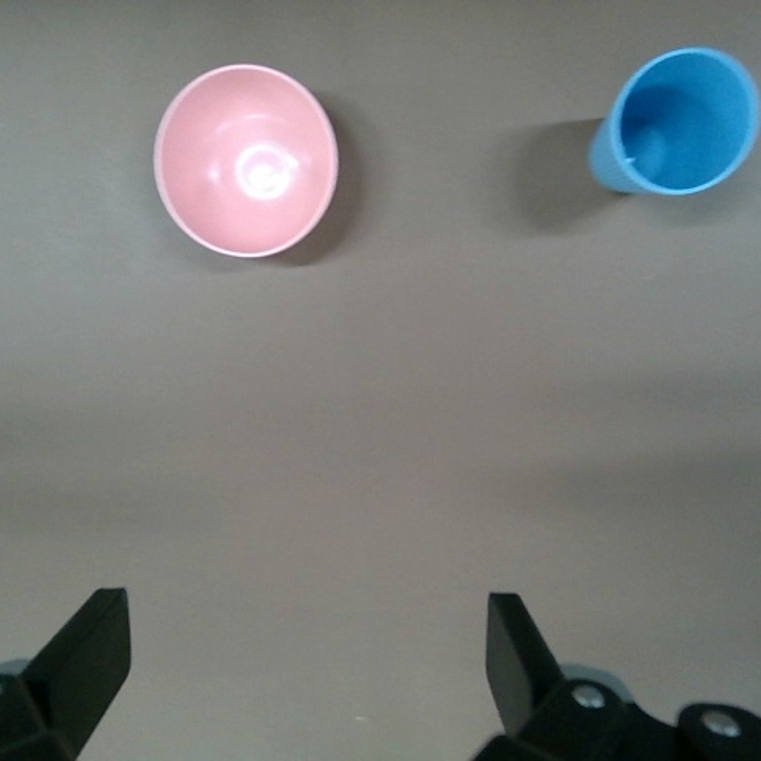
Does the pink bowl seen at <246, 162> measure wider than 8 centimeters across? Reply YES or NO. YES.
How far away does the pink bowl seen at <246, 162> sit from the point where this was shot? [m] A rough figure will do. 0.50 meters.
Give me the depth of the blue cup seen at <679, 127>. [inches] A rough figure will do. 17 inches.
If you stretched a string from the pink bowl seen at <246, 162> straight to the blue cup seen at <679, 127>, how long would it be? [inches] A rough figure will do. 13 inches.
